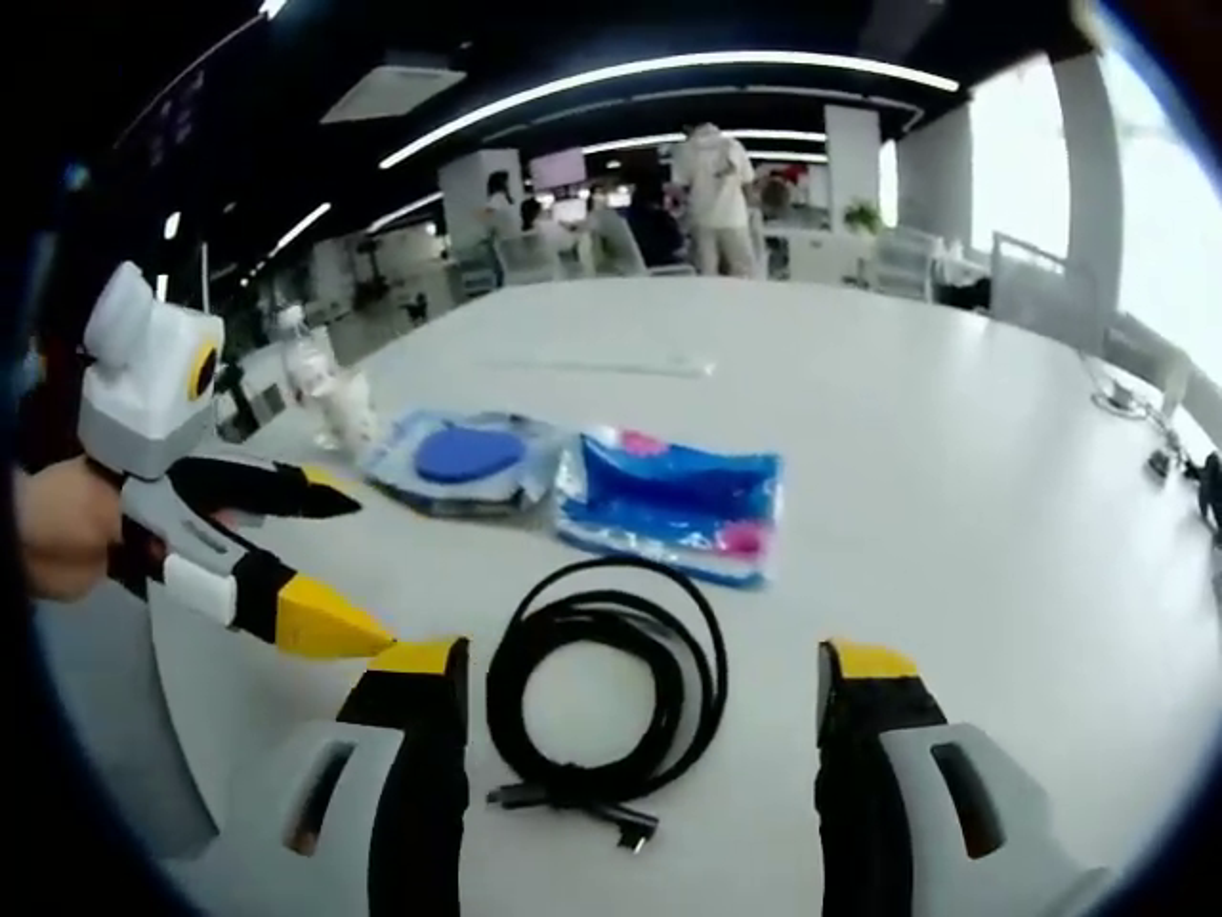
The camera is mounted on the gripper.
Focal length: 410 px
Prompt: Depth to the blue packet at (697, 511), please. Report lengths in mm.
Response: 240 mm

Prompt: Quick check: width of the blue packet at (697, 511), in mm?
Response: 134 mm

